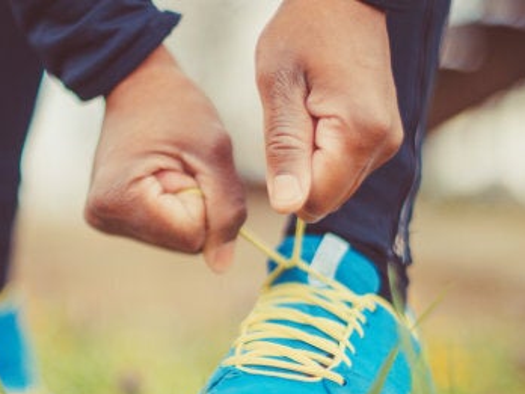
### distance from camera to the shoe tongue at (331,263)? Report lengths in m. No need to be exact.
roughly 0.83 m

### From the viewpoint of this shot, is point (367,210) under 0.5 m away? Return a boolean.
false

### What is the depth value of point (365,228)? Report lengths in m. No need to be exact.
roughly 0.84 m

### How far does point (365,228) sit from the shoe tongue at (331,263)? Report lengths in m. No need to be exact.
roughly 0.03 m

